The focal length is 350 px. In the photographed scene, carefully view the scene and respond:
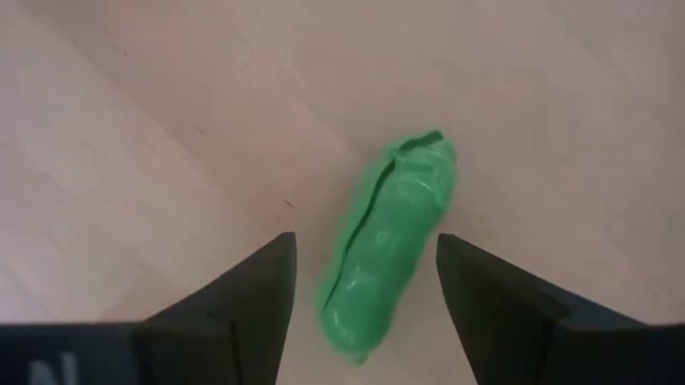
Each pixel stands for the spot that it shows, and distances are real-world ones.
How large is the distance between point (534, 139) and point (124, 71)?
0.592ft

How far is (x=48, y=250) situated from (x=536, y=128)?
226 mm

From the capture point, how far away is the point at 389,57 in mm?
147

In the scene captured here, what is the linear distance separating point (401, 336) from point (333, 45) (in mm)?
129

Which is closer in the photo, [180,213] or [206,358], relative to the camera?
[206,358]

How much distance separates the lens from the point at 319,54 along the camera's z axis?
149mm

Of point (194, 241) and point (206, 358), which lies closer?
point (206, 358)

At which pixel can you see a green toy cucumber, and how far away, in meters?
(386, 246), 0.121 meters

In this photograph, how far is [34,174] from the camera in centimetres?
15.9

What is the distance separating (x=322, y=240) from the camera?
152 mm

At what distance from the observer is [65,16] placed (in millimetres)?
154

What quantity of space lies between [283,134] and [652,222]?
15.8cm

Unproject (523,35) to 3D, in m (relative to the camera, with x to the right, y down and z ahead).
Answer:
(0.076, -0.064, 0.143)

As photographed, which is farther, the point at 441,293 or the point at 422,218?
the point at 441,293

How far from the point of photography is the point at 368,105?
149mm

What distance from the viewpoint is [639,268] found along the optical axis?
14.2 centimetres

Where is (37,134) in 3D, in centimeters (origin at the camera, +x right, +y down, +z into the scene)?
(-13.9, -2.6, 15.7)

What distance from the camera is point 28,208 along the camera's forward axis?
0.16 m
